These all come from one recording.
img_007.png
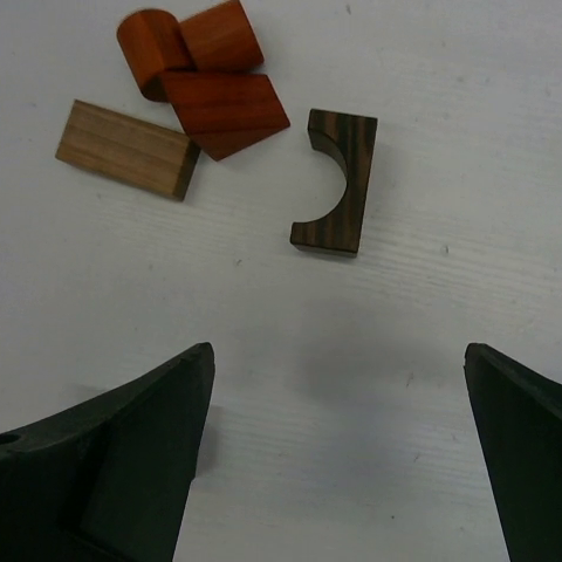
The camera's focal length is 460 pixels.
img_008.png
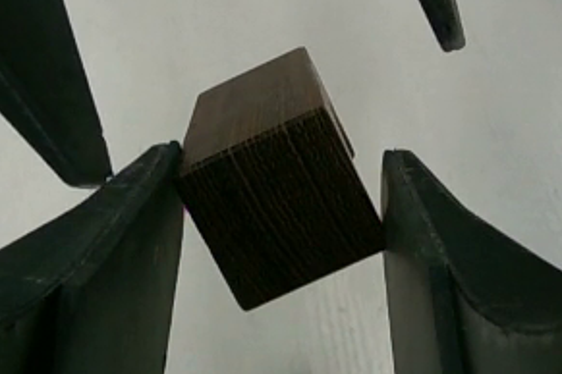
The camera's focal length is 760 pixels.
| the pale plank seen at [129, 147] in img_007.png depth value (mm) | 210 |
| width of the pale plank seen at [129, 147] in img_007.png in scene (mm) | 30 |
